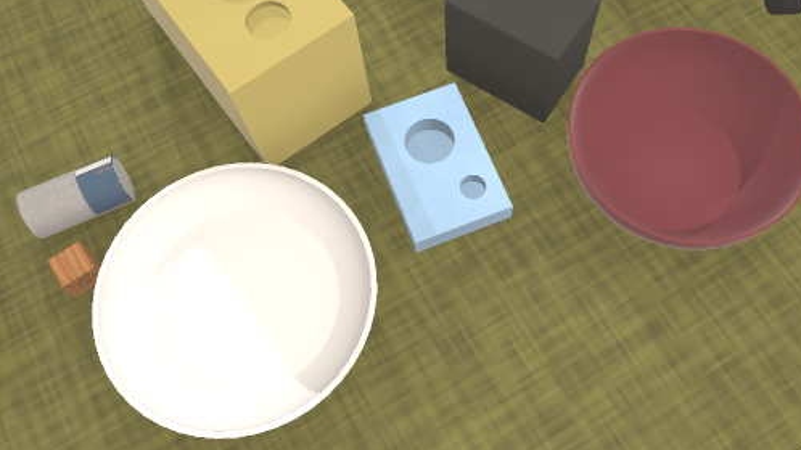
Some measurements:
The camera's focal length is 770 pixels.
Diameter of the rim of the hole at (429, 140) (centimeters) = 2.7
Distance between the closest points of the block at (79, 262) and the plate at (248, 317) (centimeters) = 0.5
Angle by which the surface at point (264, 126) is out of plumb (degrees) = 0
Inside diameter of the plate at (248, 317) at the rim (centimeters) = 13.2
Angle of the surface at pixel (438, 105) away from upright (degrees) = 90
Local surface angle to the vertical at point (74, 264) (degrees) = 89
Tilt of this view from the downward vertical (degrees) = 22
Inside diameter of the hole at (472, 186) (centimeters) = 1.4
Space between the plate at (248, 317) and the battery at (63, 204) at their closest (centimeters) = 1.1
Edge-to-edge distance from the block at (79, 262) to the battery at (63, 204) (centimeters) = 1.3
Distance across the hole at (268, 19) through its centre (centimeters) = 2.1
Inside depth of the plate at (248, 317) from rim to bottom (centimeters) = 1.4
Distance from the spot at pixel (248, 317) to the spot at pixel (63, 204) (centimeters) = 10.9
